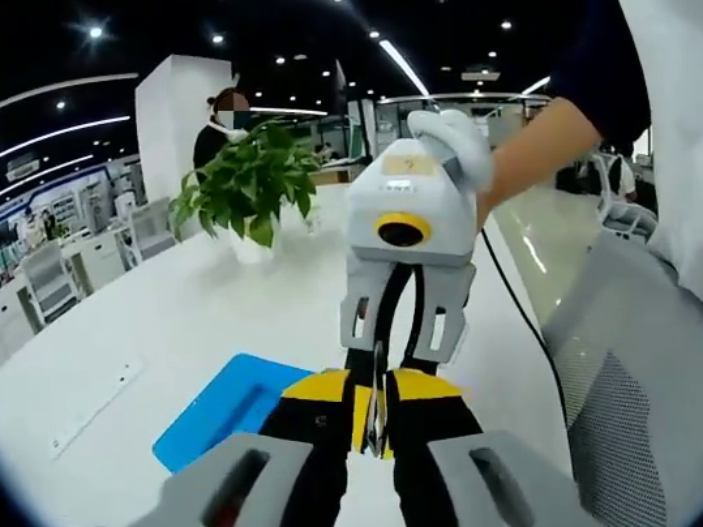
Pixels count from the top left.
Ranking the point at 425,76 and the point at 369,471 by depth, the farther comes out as the point at 425,76.
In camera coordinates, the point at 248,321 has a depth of 0.45 m.
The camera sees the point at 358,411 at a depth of 0.15 m.
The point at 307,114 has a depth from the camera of 4.96 m.
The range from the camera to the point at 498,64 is 3.65 m.
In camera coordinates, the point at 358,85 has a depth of 4.57 m.
